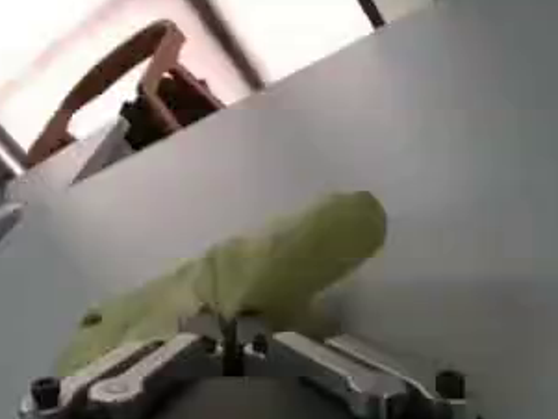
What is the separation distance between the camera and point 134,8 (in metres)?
2.009

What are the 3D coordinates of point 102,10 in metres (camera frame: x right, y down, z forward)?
(-0.610, -0.687, 2.048)

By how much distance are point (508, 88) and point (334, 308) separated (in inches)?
6.92

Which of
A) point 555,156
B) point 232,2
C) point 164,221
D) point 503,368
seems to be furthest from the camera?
point 232,2

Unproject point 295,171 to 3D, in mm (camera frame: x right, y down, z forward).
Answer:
(11, -29, 470)

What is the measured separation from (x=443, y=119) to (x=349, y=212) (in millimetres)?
171

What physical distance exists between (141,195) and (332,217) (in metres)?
0.418

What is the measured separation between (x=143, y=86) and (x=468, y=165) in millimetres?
1349

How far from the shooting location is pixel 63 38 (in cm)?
217.7

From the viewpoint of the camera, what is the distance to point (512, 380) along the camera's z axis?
0.771 ft

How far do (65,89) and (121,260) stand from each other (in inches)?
79.10

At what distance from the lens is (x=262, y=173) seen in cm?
50.5

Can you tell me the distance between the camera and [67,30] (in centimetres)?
214.8

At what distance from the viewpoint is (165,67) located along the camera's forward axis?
5.468 ft

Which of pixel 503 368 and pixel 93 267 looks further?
pixel 93 267

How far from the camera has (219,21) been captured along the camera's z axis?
76.17 inches

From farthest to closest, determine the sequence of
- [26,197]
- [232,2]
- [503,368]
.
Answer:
[232,2] > [26,197] > [503,368]

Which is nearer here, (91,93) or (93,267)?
(93,267)

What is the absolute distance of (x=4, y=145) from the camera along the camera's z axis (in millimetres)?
2675

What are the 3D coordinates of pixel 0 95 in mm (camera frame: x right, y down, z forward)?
(-1178, -481, 2471)

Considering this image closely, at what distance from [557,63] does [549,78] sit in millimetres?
14

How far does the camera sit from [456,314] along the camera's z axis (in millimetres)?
275

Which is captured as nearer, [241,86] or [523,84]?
[523,84]
